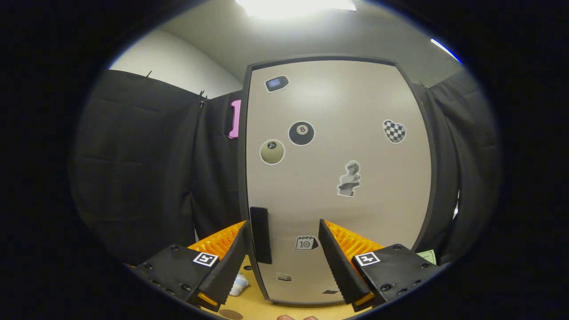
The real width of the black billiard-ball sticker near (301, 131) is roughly 41 mm.
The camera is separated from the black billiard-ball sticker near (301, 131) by 217 mm.
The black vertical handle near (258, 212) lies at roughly 209 mm from the camera.
